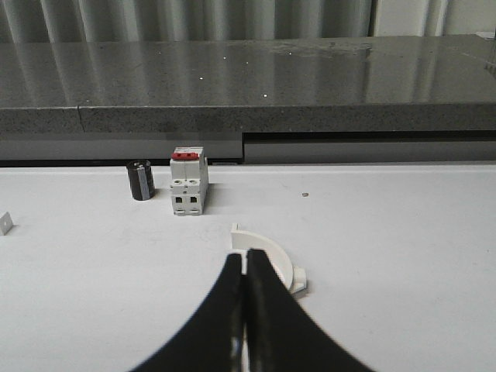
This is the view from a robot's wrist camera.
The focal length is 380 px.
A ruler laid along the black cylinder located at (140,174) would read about 5 centimetres.
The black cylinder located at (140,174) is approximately 3 centimetres in width.
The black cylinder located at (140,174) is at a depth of 48 centimetres.
